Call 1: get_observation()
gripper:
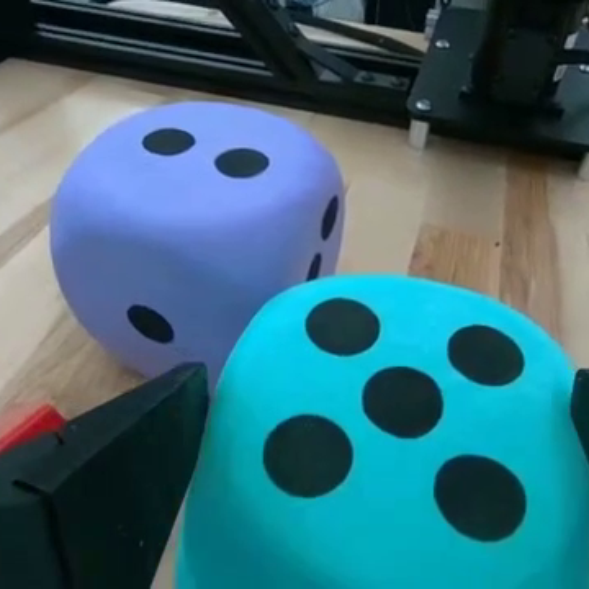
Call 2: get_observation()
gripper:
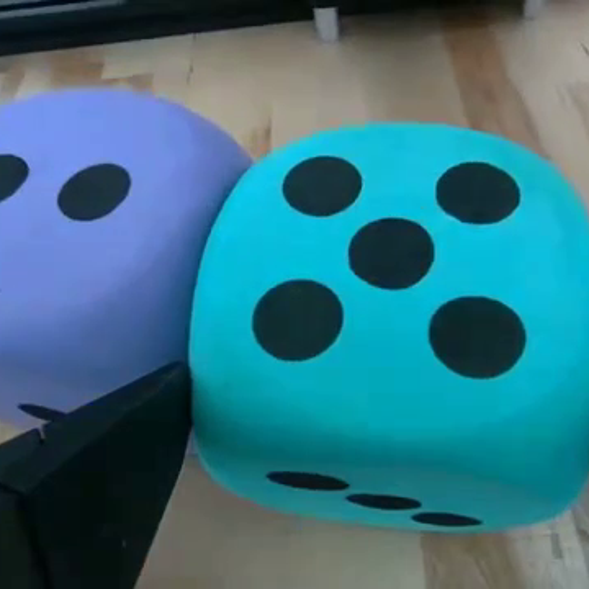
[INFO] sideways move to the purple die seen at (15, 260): Left 8.0 centimeters
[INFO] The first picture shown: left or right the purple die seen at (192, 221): Left
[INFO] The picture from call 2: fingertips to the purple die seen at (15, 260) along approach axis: 1.2 centimeters
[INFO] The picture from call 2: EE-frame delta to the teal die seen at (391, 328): Left 0.1 centimeters, then up 1.7 centimeters, then back 0.9 centimeters
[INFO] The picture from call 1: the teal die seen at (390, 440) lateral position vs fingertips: Left 0.1 centimeters
